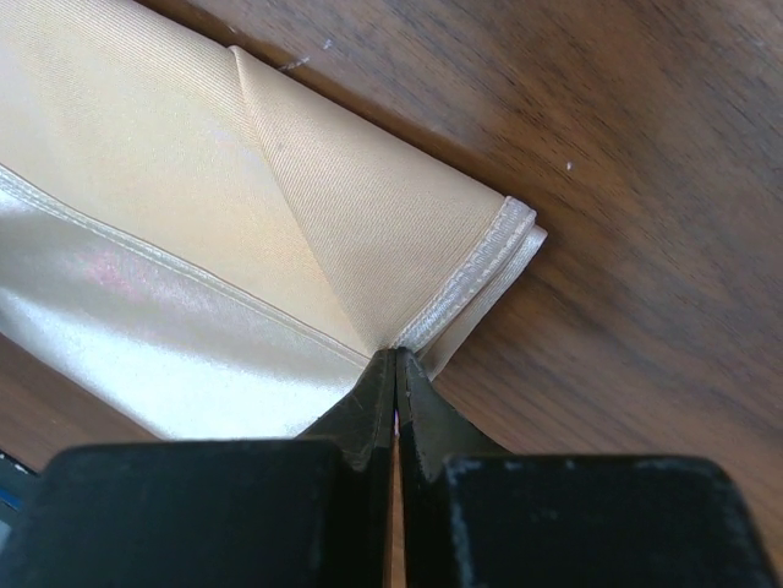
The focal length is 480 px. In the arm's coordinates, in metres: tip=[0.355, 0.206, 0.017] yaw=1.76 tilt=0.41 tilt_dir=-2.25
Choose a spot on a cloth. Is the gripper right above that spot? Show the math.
Cloth: pixel (218, 239)
Spot straight below the gripper: (403, 344)
Error right in the picture ≈ -0.062 m
Error up in the picture ≈ 0.029 m
Picture right, in the arm's axes = (cos(yaw), sin(yaw)) = (cos(1.76), sin(1.76)) = (-0.188, 0.982)
Picture up, in the arm's axes = (-sin(yaw), cos(yaw)) = (-0.982, -0.188)
Move = error right * picture right + error up * picture up = -0.062 * (-0.188, 0.982) + 0.029 * (-0.982, -0.188) = (-0.017, -0.066) m
New position = tip + move = (0.355, 0.206) + (-0.017, -0.066) = (0.338, 0.140) m
Distance to move = sqrt((-0.017)^2 + (-0.066)^2) = 0.068 m
Lined up (within 0.02 m)? 0.068 >= 0.02, so no
